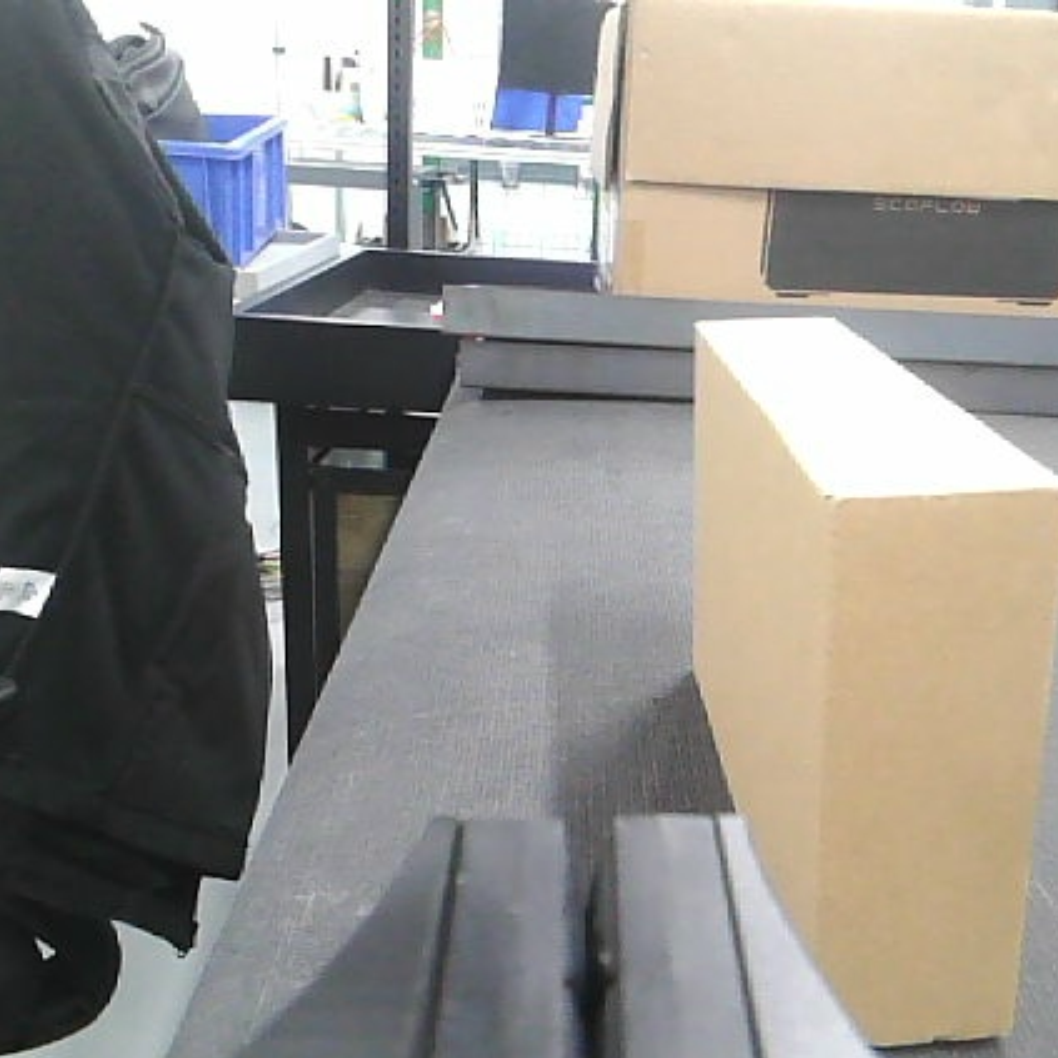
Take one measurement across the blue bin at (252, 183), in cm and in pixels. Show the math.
True size ≈ 21.3 cm
Opposite edges: (210, 115), (281, 229)
Size in the image = √((281 − 210)² + (229 − 115)²) = 134 px
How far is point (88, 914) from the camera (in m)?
0.893
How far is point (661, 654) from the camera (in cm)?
55.0
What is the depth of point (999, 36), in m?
0.938
